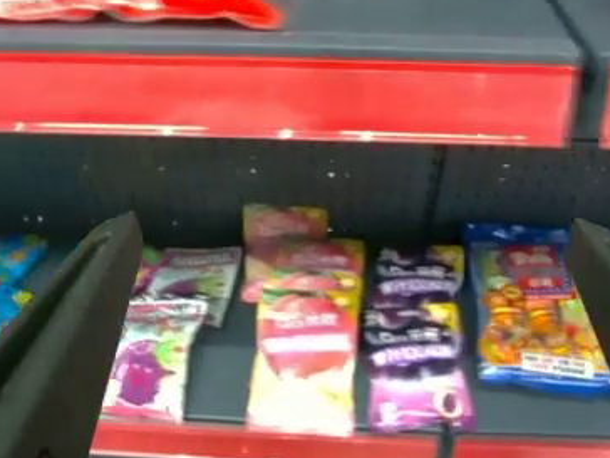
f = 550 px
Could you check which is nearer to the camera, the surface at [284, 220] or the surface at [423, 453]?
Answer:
The surface at [423, 453].
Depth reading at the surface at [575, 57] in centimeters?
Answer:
27.5 cm or so.
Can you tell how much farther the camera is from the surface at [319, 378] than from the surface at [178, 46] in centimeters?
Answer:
I'd say 30.0 cm.
